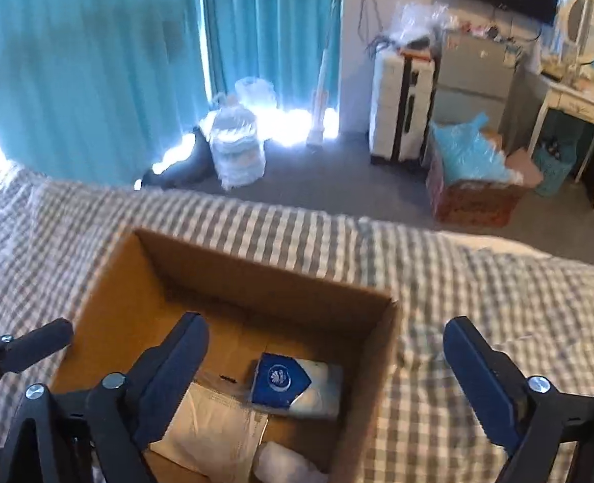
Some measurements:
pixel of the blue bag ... 471,173
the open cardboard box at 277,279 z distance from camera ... 224 mm.
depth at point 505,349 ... 245 mm.
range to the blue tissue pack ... 241 mm.
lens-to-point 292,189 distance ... 1563 mm.
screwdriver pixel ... Not in this picture.
